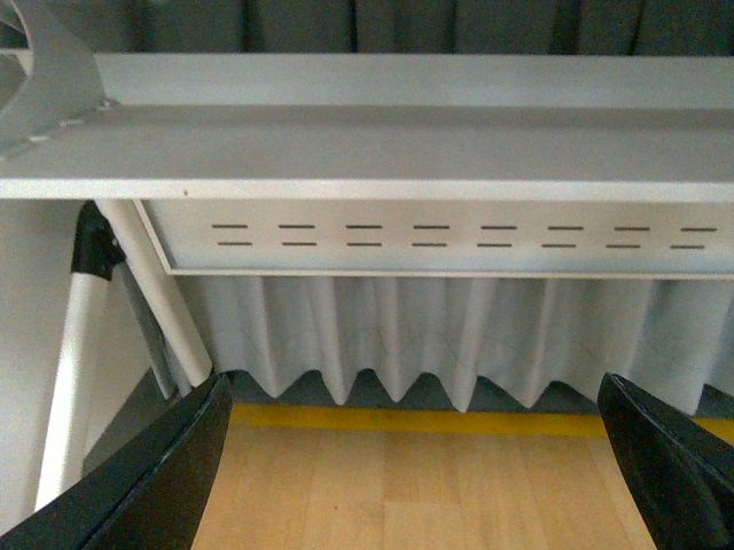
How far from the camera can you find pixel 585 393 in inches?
29.68

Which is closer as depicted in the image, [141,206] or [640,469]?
[640,469]

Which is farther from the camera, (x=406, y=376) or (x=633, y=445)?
(x=406, y=376)

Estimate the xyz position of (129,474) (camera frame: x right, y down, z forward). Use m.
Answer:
(-0.036, 0.029, 0.069)

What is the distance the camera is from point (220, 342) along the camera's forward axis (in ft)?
2.53

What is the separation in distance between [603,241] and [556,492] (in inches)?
15.57

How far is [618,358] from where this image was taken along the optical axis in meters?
0.70

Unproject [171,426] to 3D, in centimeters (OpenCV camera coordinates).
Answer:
(-3.4, 2.5, 8.0)

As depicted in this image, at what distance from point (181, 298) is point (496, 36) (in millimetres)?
540

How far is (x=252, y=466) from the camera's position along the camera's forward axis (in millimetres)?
752

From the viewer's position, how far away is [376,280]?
2.208 ft

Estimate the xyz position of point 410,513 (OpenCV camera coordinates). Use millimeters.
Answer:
(65, 346, 679)

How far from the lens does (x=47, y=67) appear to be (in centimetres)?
44.2

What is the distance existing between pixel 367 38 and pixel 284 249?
28.4 cm

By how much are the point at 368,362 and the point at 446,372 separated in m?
0.13

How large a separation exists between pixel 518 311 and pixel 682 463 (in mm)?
687

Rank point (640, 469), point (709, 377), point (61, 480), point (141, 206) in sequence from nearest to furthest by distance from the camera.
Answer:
point (640, 469) < point (61, 480) < point (141, 206) < point (709, 377)

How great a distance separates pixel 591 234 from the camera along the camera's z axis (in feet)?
1.93

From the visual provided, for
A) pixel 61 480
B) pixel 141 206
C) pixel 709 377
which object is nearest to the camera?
pixel 61 480

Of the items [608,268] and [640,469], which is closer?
[640,469]

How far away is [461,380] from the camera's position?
2.463 ft

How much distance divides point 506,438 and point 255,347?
1.503 feet

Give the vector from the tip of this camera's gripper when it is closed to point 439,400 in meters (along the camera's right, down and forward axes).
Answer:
(0.124, 0.195, 0.732)

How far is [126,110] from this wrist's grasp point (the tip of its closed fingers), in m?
0.52

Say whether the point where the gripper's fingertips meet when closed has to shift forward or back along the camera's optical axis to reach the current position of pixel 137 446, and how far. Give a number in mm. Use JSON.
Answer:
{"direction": "back", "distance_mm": 27}

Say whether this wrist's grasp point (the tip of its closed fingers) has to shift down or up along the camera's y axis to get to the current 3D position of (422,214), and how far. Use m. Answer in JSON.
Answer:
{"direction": "up", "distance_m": 0.107}

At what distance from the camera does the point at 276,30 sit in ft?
1.84
